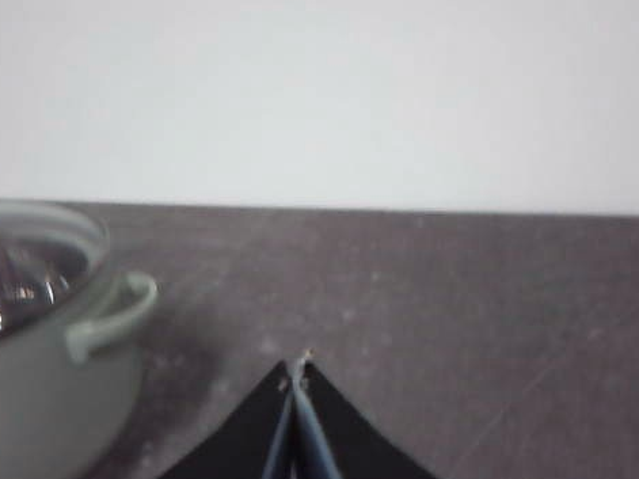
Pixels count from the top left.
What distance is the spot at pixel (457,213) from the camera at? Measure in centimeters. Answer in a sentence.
It's about 79.1 centimeters away.

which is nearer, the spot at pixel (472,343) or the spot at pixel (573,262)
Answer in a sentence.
The spot at pixel (472,343) is closer.

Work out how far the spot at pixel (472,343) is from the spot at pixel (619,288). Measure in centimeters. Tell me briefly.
Roughly 17.8 centimeters in a straight line.

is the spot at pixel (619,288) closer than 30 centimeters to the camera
Nope

